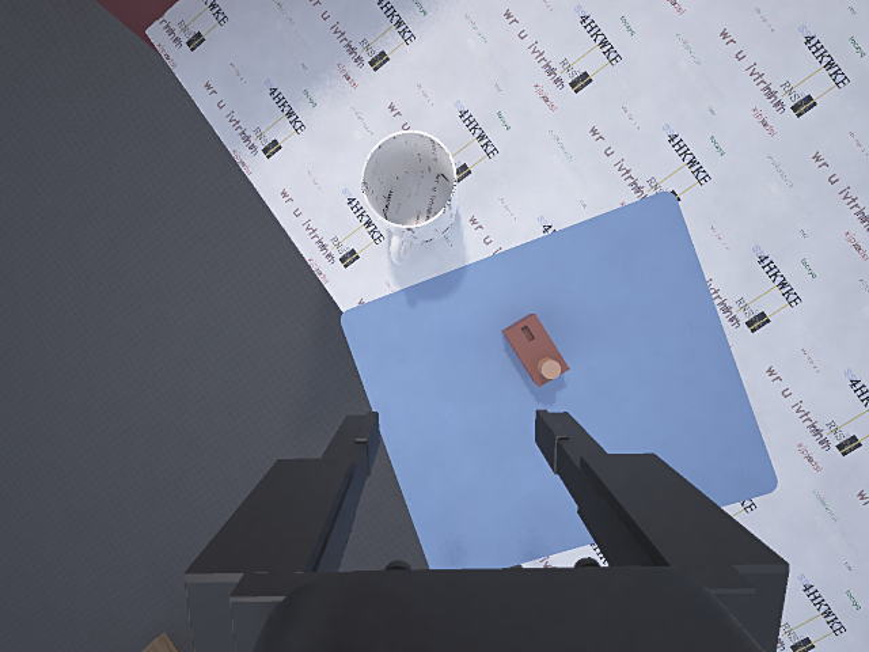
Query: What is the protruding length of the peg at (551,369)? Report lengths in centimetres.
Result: 2.0
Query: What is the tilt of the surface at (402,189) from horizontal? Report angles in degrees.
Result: 1
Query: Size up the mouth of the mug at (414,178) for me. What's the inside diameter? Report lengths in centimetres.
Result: 8.5
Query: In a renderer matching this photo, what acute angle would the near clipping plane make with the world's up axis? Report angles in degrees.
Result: 84
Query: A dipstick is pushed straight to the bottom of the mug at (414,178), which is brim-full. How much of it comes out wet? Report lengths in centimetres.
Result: 8.2
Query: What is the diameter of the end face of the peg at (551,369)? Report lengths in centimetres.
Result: 1.9
